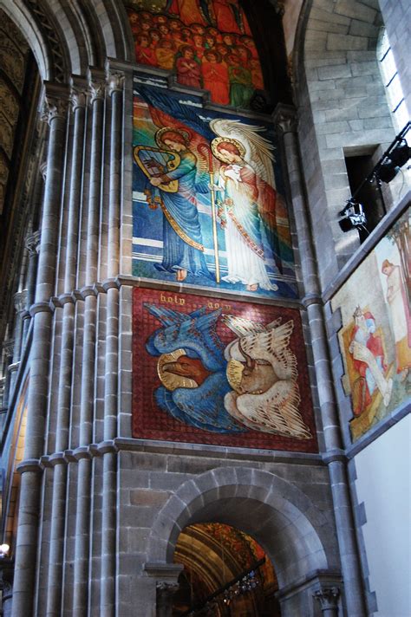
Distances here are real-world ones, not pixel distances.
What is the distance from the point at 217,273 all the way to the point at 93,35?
528cm

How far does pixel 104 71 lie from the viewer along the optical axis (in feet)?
48.6

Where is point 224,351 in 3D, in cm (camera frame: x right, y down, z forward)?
(28, 64, 1259)

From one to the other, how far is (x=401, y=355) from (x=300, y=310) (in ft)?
9.29

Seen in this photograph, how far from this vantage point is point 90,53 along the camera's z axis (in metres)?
15.1

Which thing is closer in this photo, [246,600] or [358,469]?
[358,469]

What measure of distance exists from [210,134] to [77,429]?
615 cm

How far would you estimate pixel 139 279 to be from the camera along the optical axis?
1259 cm

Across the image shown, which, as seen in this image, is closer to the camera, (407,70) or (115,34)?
(407,70)

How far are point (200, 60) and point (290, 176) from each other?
2.96 meters

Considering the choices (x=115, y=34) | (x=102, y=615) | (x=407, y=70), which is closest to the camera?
(x=102, y=615)

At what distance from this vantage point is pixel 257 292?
13398 millimetres

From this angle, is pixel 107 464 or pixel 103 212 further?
pixel 103 212

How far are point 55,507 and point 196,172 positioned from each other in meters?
6.28

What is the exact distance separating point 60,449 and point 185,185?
5.10m

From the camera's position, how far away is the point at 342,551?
36.9ft

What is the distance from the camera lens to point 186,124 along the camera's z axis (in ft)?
48.5

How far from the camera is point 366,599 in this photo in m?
10.9

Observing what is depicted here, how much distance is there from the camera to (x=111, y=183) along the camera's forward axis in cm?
1348

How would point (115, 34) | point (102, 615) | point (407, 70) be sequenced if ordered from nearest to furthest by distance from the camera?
1. point (102, 615)
2. point (407, 70)
3. point (115, 34)

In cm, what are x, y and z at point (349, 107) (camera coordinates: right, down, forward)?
(252, -354, 1486)

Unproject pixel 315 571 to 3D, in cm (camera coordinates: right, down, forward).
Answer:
(144, 345, 1106)

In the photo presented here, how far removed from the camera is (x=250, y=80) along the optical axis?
16.0 meters
